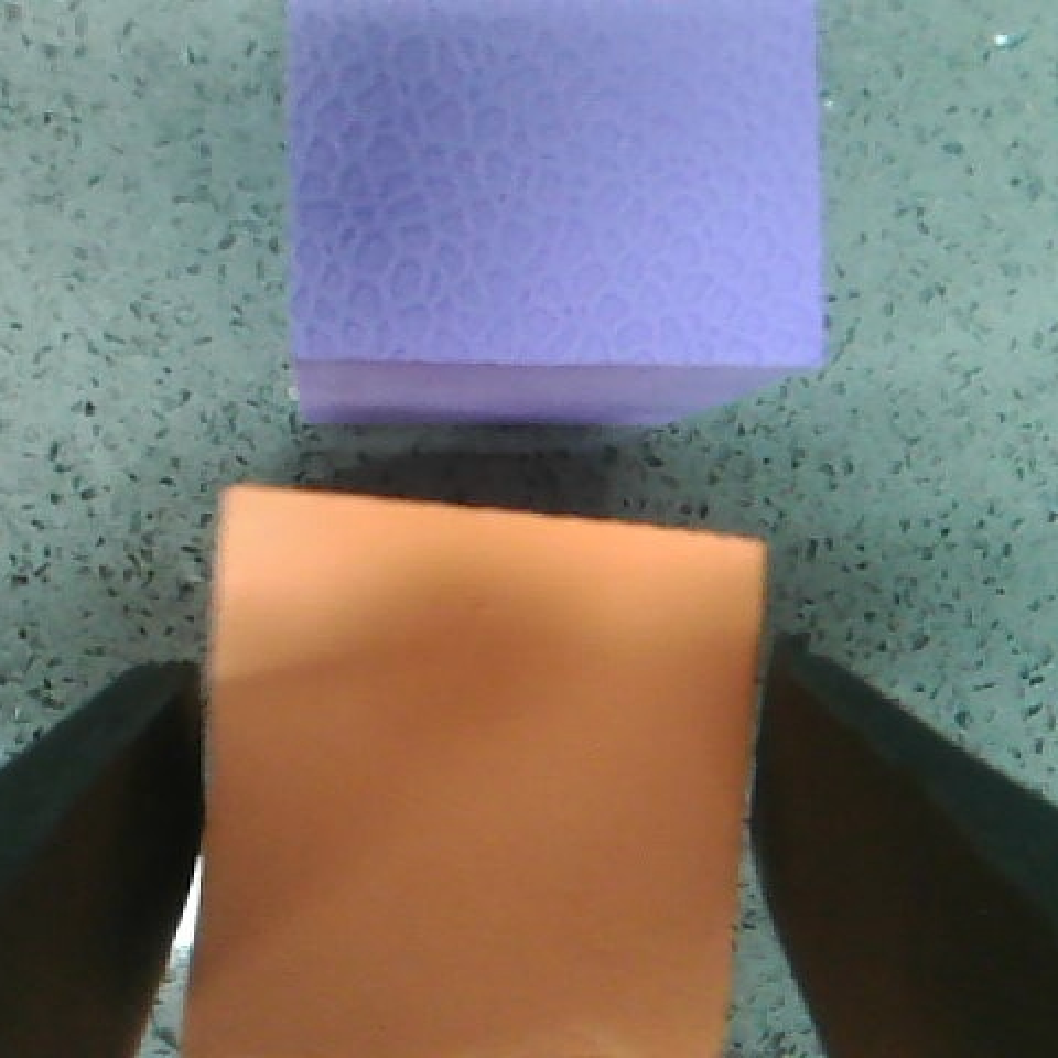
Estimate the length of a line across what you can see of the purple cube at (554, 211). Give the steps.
Real span ≈ 5.9 cm
Edges: (294, 211), (818, 211)
Span in pixels = 818 - 294 = 524 px
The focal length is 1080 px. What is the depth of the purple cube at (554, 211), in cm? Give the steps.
Distance from the camera = focal length * real span / span in pixels = 1080 * 5.9 / 524 = 12.2 cm
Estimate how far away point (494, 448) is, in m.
0.18
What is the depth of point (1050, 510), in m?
0.19
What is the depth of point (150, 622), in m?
0.17
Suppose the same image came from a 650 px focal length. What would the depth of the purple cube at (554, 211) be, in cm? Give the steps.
Distance from the camera = focal length * real span / span in pixels = 650 * 5.9 / 524 = 7.3 cm
